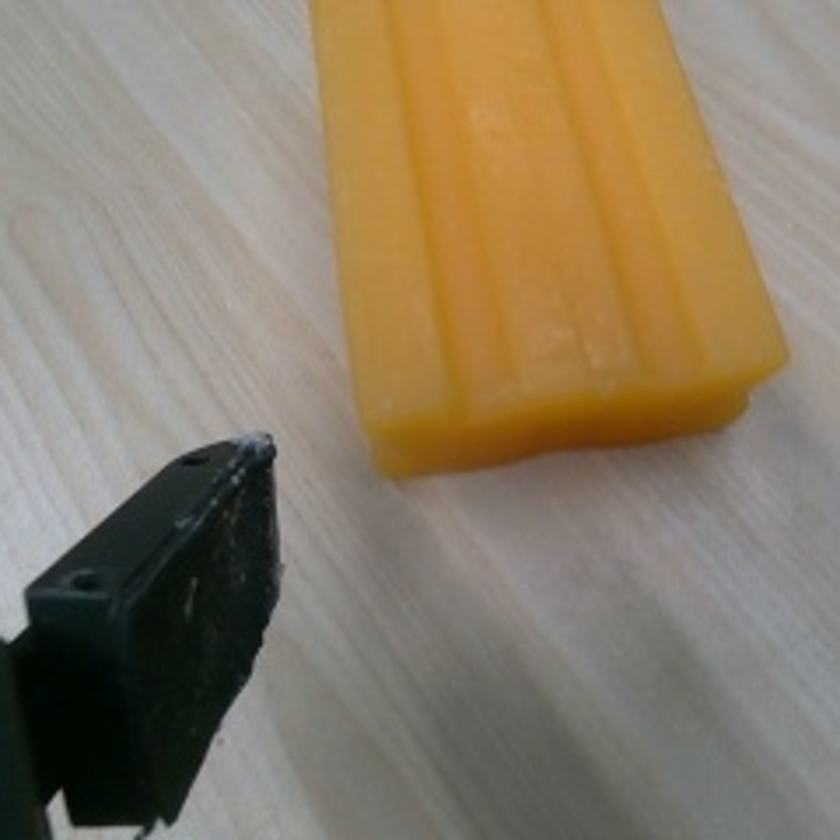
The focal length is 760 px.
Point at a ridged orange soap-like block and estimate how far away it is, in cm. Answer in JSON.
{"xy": [540, 225], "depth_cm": 13.3}
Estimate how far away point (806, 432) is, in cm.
15.2
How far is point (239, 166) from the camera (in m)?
0.172
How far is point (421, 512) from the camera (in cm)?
14.3
